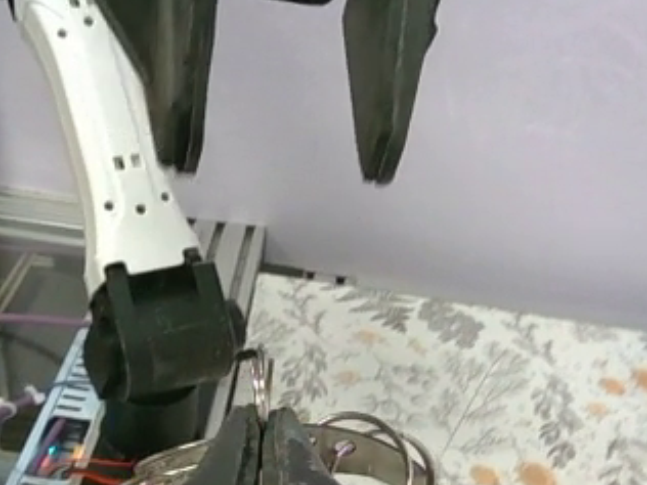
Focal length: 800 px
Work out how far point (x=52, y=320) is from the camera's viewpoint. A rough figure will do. 637 millimetres
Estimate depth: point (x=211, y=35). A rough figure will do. 140 millimetres
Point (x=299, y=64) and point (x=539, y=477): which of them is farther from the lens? point (x=299, y=64)
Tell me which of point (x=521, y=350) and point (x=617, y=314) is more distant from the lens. point (x=617, y=314)
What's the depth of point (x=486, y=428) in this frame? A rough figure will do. 610 millimetres
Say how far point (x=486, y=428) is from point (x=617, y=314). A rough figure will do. 286 millimetres
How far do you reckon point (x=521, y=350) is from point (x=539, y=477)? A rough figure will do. 146 millimetres
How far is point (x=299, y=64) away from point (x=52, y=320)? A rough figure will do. 304 millimetres
